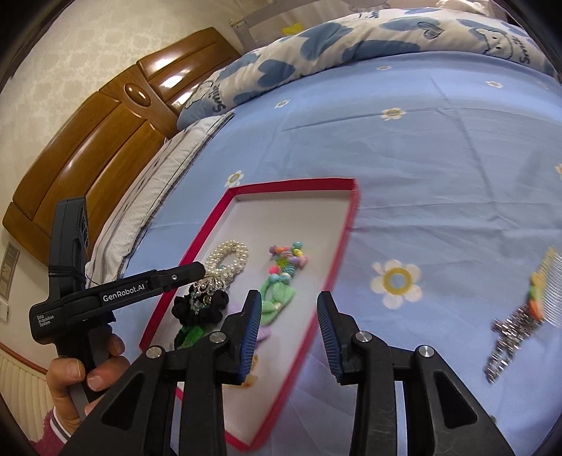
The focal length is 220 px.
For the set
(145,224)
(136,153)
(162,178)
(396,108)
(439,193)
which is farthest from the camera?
(136,153)

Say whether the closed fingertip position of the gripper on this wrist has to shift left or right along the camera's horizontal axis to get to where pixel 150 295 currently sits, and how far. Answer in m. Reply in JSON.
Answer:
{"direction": "left", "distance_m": 0.099}

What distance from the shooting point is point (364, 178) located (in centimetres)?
25.1

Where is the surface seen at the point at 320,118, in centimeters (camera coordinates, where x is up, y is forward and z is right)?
(24.9, 38.6, 7.0)

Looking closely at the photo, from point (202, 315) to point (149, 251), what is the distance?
0.31 m

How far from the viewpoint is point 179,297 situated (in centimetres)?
24.6

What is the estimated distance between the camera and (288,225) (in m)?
0.27

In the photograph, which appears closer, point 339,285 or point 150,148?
point 339,285

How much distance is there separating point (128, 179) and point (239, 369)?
3.333 feet

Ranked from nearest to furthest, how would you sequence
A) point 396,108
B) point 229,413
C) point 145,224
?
point 229,413
point 396,108
point 145,224

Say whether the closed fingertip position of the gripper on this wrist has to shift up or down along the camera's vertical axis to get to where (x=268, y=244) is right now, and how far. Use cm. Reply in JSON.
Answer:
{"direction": "up", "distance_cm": 3.3}

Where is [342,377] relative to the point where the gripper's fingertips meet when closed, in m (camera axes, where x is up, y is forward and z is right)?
(-0.013, -0.064, 0.019)

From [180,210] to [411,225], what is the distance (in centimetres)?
45.0

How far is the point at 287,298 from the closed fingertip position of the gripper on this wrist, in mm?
74

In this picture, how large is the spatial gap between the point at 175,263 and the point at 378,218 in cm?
32.0

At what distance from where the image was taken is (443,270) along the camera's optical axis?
0.15m

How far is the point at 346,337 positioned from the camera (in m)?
0.08

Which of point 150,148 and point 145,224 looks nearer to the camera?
point 145,224

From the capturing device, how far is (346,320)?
9.0 cm

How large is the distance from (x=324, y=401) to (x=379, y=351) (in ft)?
0.36

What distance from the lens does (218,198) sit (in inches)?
15.29

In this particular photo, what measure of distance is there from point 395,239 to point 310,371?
143 millimetres

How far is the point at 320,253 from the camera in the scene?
22.3 centimetres

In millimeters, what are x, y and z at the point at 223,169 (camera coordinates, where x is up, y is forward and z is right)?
(161, 454, -140)

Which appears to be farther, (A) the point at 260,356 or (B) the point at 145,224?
(B) the point at 145,224

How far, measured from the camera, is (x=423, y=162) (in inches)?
8.58

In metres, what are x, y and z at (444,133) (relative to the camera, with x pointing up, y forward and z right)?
(0.156, 0.221, 0.230)
